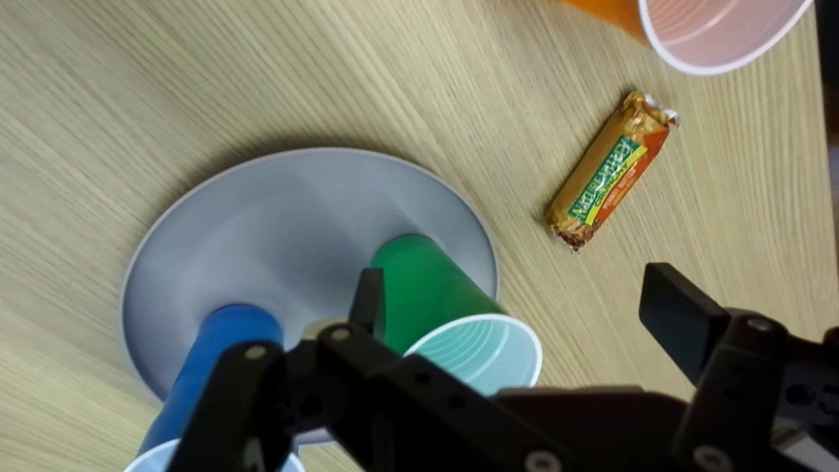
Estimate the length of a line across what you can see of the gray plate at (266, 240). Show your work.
Actual span ≈ 23.1 cm
Edge pixels: (121, 307), (463, 200)
Apparent span = √((463 − 121)² + (307 − 200)²) = 358 px
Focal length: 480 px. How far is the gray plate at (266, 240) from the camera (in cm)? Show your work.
Depth = focal length × actual span / apparent span = 480 × 23.1 / 358 = 31.0 cm
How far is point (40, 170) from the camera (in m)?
0.27
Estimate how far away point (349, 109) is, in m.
0.29
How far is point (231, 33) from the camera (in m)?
0.26
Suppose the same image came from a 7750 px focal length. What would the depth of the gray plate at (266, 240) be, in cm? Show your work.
Depth = focal length × actual span / apparent span = 7750 × 23.1 / 358 = 500.1 cm
